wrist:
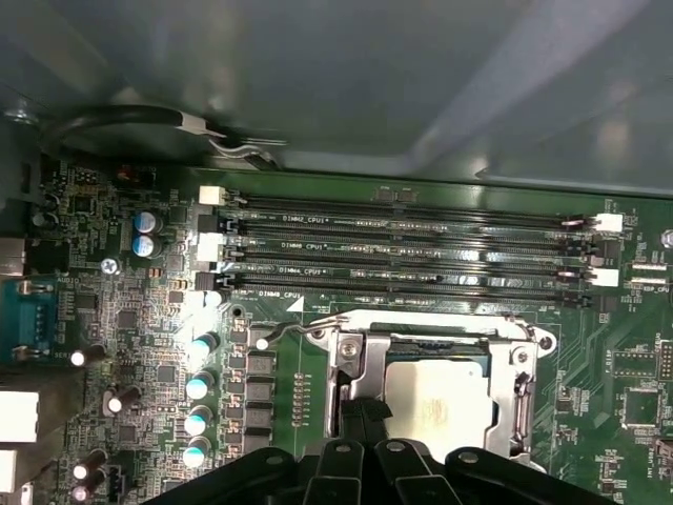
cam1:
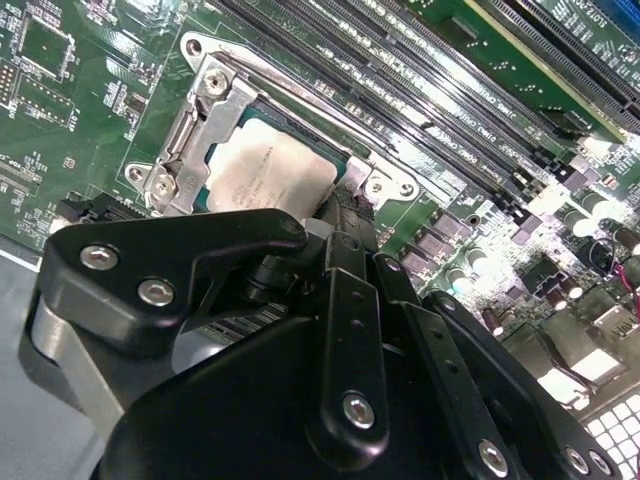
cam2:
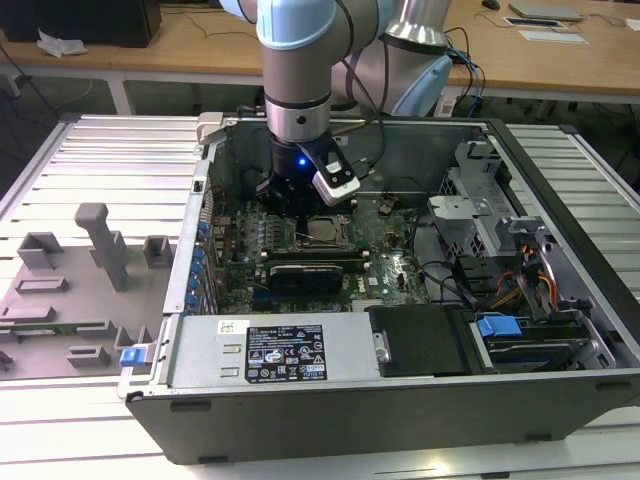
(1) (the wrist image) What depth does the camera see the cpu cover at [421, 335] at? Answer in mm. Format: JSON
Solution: {"result_mm": 167}
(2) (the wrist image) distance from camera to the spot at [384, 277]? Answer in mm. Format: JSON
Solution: {"result_mm": 167}
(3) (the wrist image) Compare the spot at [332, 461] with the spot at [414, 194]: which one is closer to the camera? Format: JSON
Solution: {"result": "spot at [332, 461]"}
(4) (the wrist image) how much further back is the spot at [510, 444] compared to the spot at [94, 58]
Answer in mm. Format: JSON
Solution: {"result_mm": 84}
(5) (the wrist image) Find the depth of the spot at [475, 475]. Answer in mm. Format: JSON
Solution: {"result_mm": 101}
